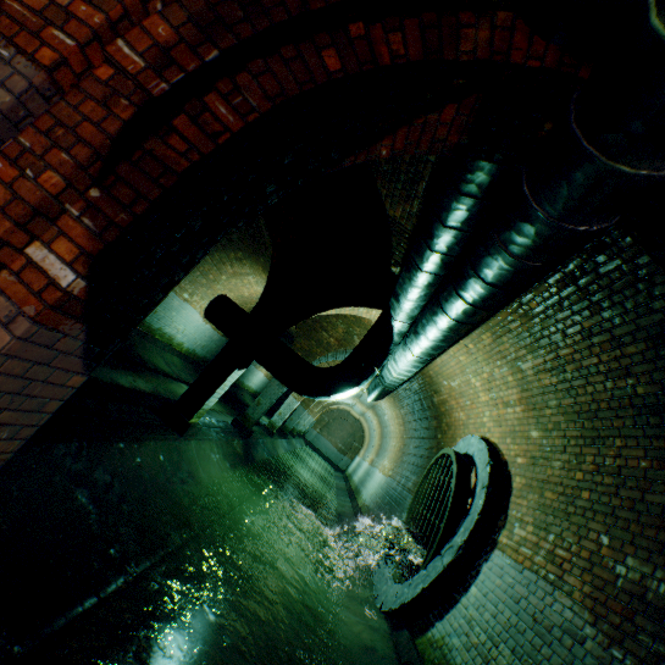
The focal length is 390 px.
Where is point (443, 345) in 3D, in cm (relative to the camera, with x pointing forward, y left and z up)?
(534, -149, -18)

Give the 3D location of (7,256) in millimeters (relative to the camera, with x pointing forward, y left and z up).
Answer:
(1681, 1460, 340)

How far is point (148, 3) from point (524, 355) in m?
5.48

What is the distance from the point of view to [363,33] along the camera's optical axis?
6.64 feet

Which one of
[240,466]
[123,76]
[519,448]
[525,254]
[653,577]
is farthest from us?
[240,466]

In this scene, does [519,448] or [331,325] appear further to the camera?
[331,325]

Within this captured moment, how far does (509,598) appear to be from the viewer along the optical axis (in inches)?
173

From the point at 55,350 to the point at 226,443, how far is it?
7353 mm

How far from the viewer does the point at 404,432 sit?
15.4 meters

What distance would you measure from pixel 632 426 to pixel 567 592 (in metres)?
1.65

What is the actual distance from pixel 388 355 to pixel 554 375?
115 inches

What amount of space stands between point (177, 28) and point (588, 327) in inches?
172

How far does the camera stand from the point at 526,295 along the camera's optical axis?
4.82 m

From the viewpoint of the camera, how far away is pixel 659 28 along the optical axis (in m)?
1.47

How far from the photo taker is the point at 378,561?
8.74m

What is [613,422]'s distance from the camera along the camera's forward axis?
161 inches

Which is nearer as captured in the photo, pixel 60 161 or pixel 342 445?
pixel 60 161

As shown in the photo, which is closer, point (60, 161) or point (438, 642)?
point (60, 161)

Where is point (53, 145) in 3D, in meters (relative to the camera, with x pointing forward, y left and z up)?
(1.71, 1.28, 0.85)

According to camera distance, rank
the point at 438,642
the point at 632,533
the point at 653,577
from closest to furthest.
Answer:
the point at 653,577, the point at 632,533, the point at 438,642

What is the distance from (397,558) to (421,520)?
0.97 m

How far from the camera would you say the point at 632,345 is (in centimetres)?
373

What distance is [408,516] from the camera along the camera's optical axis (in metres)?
8.24
